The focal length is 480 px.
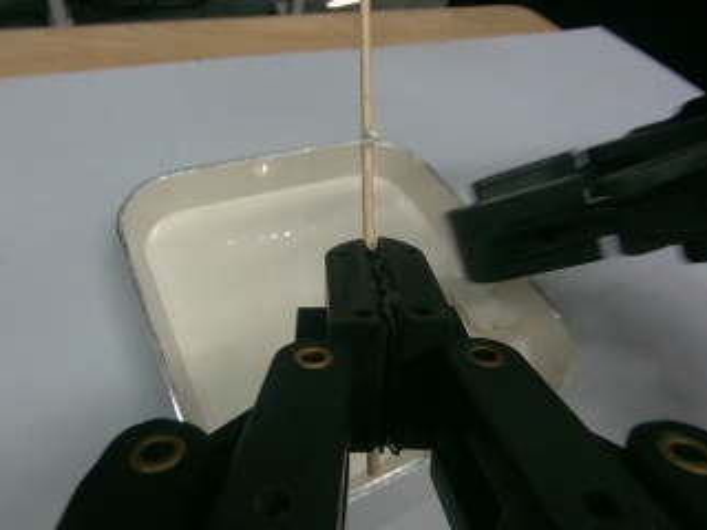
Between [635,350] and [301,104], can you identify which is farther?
[301,104]

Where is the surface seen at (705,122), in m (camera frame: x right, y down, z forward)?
(0.111, -0.045, 0.158)

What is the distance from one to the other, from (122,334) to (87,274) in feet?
0.110

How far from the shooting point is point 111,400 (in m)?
0.159

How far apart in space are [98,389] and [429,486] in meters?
0.119

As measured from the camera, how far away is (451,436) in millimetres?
74

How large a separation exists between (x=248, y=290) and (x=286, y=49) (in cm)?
24.3

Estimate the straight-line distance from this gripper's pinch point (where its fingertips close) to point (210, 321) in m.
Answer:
0.093

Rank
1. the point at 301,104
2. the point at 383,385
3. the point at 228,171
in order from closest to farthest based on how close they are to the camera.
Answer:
the point at 383,385
the point at 228,171
the point at 301,104

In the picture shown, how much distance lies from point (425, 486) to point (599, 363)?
102 mm

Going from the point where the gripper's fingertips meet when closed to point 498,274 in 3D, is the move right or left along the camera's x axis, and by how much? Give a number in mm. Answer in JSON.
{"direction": "right", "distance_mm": 41}

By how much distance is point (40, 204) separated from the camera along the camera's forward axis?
0.676 ft

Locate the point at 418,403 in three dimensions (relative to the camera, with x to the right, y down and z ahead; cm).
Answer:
(1.1, 2.3, 8.2)

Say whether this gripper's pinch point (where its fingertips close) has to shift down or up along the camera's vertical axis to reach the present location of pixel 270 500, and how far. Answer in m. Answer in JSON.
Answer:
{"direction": "down", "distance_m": 0.017}

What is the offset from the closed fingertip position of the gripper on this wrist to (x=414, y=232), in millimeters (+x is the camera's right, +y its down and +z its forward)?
(27, -23, 126)

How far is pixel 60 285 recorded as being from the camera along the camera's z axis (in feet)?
0.599

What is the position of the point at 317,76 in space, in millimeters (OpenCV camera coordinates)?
(-25, -126, 319)

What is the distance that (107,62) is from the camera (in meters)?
0.317

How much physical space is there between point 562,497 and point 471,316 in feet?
0.525

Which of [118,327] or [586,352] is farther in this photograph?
[586,352]

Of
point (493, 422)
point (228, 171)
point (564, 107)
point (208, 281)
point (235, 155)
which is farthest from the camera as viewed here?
point (564, 107)

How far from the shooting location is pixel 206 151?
25.1cm

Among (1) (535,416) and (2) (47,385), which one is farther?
(2) (47,385)

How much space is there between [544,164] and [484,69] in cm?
21.7

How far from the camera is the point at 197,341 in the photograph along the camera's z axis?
0.584 feet

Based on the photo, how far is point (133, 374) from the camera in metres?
0.167

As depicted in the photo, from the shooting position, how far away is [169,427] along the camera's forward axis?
60mm
